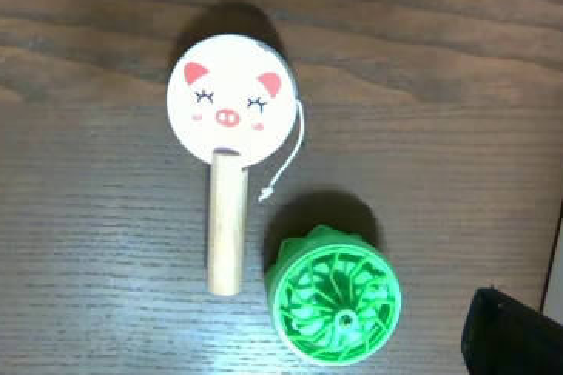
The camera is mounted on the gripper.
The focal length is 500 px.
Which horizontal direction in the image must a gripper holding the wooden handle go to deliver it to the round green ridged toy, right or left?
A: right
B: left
A
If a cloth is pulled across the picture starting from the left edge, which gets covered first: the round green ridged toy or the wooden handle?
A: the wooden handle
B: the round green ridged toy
A
